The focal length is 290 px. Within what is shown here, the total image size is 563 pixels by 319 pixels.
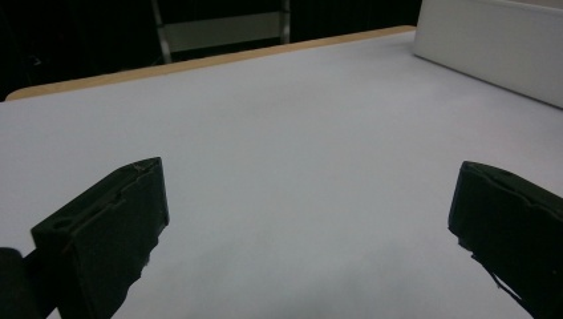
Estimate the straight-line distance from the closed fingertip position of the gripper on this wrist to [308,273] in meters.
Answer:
0.080

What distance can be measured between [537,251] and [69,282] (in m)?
0.099

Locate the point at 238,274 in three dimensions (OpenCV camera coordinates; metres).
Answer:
(-0.025, 0.066, 0.167)

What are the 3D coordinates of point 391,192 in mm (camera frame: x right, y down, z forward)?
(84, 25, 221)

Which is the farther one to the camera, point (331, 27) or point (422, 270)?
point (331, 27)

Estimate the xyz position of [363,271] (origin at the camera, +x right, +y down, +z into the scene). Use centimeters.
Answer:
(4.8, 6.6, 16.9)

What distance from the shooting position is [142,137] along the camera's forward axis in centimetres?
27.6

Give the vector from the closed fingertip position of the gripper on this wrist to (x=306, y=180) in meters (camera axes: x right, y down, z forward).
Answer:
(0.010, 0.009, 0.117)

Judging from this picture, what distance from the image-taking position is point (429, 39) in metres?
0.428

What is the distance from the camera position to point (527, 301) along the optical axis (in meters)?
0.068

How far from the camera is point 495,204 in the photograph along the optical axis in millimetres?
74

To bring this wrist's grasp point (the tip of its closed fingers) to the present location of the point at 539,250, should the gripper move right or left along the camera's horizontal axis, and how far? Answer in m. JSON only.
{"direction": "right", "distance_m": 0.048}

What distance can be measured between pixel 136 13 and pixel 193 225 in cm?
181.3

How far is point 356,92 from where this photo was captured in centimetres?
35.6

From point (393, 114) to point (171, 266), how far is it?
261 millimetres

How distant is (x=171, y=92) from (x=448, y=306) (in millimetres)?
342

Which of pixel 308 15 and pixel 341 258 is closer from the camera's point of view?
pixel 341 258

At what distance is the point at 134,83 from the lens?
1.231ft

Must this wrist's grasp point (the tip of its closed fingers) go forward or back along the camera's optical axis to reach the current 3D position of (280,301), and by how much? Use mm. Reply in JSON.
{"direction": "forward", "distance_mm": 42}

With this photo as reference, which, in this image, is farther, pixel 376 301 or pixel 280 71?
pixel 280 71

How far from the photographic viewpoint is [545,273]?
0.064 metres

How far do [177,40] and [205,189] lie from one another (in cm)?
167.0

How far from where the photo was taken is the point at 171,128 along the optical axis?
0.948ft

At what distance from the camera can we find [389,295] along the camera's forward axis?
0.518 feet

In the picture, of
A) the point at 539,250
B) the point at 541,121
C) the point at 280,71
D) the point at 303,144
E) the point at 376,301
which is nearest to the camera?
the point at 539,250

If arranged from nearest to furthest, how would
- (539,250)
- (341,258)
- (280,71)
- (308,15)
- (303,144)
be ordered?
(539,250), (341,258), (303,144), (280,71), (308,15)
